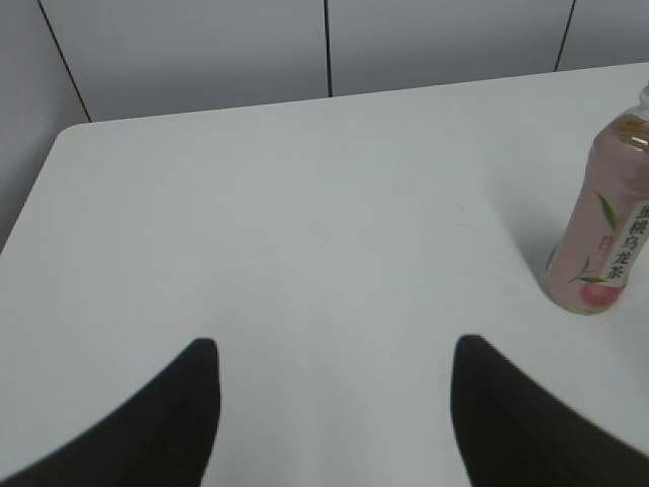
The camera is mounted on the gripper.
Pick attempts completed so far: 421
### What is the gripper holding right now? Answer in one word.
Nothing

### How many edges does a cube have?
12 edges

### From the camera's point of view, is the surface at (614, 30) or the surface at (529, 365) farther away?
The surface at (614, 30).

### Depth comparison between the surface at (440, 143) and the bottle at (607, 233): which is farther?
The surface at (440, 143).

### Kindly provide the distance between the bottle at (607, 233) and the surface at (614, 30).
59.5 centimeters.

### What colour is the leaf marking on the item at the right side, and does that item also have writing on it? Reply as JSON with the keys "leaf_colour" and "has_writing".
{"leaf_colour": "green", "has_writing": true}

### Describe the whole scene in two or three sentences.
A mostly bare white tabletop fills the view, with grey panels separated by dark lines behind it. A pinkish bottle with a printed label stands at the right edge, partly cut off by the frame. Two dark gripper fingers reach in from the bottom.

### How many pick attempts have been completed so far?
421 pick attempts

